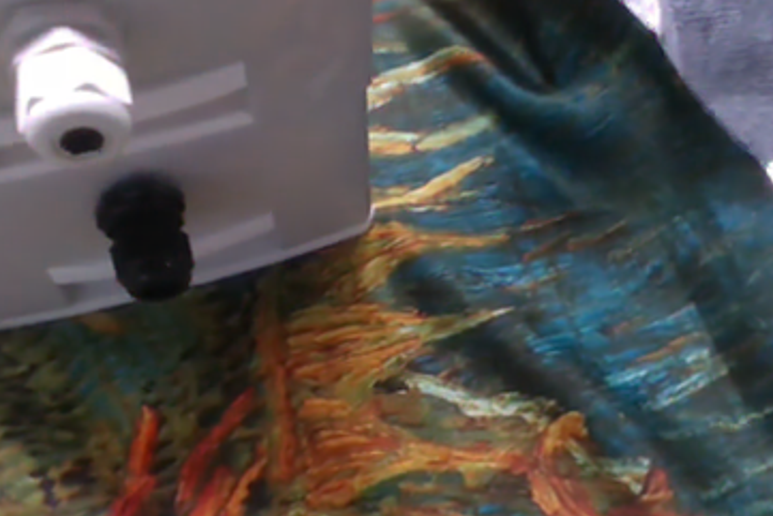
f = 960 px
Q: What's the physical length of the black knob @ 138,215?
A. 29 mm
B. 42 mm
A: B.
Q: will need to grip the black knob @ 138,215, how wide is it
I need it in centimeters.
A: 2.3 cm
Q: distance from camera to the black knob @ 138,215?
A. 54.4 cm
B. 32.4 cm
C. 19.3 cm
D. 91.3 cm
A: B.
